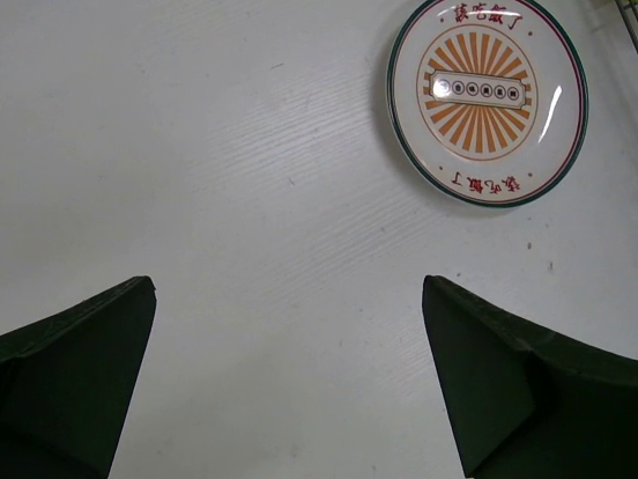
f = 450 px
the surface at (x=595, y=191) distance from the surface at (x=178, y=122): 35.5 cm
the surface at (x=178, y=122) camera distance: 31.8 cm
depth at the surface at (x=235, y=398): 32.0 cm
distance from the surface at (x=503, y=435) to the surface at (x=235, y=398): 25.8 cm
farther item, the surface at (x=498, y=229) vs the surface at (x=503, y=435): the surface at (x=498, y=229)
the surface at (x=201, y=79) range from camera: 32.2 cm
the surface at (x=595, y=191) z-depth: 40.2 cm
range to the surface at (x=287, y=83): 33.8 cm
